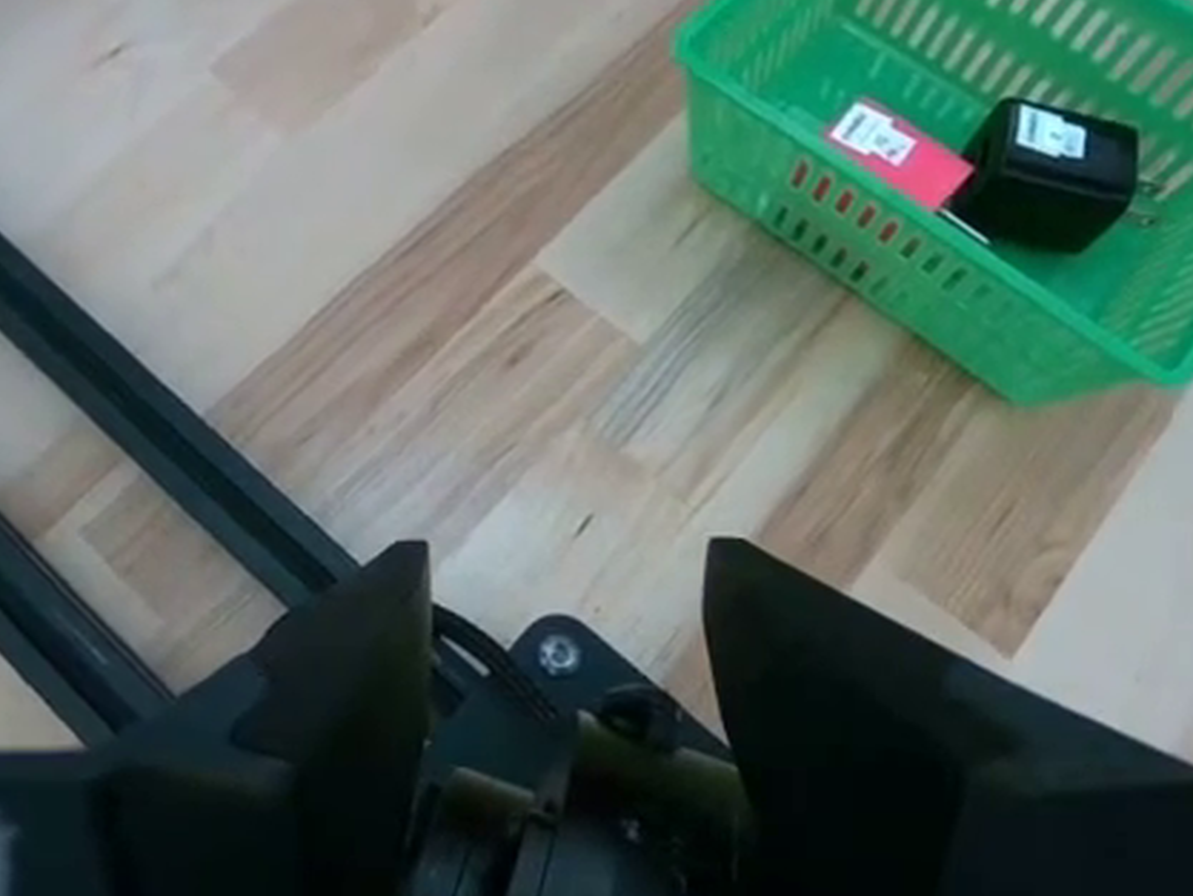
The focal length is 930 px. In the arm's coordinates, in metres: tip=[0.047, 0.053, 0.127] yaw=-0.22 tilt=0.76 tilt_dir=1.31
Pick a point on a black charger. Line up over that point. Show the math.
Black charger: pixel (1051, 173)
Spot straight below the gripper: (521, 701)
Error right in the picture ≈ 0.152 m
Error up in the picture ≈ 0.143 m
Picture right, in the arm's axes = (cos(yaw), sin(yaw)) = (cos(-0.22), sin(-0.22)) = (0.976, -0.218)
Picture up, in the arm's axes = (-sin(yaw), cos(yaw)) = (0.218, 0.976)
Move = error right × picture right + error up × picture up = 0.152 × (0.976, -0.218) + 0.143 × (0.218, 0.976) = (0.180, 0.106) m
New position = tip + move = (0.047, 0.053) + (0.180, 0.106) = (0.227, 0.159) m
Distance to move = √(0.180² + 0.106²) = 0.209 m
Lined up already (within 0.02 m)? 0.209 ≥ 0.02, so no
